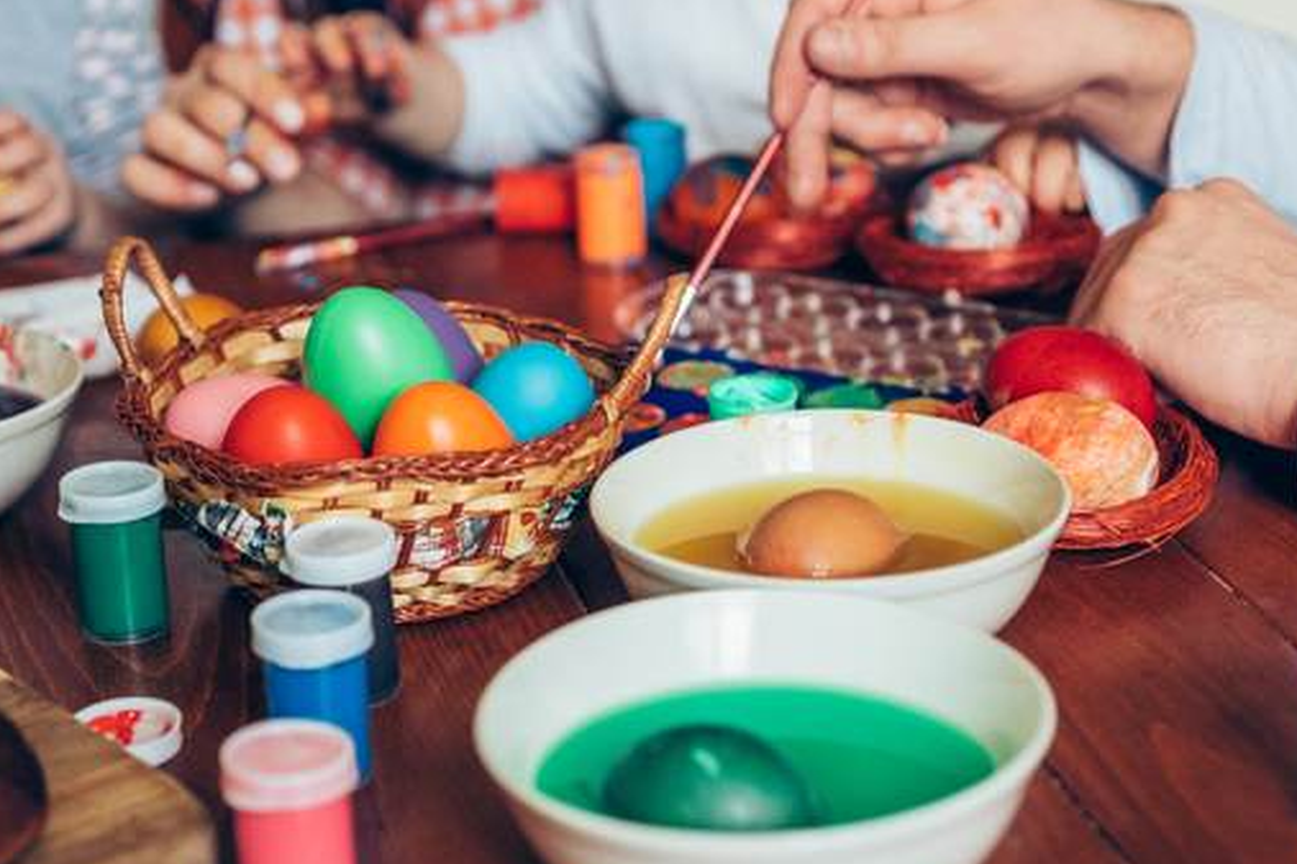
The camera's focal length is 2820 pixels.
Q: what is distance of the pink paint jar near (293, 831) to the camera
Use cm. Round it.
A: 71
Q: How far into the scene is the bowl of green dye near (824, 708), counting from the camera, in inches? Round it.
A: 29
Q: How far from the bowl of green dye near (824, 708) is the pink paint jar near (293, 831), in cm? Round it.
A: 15
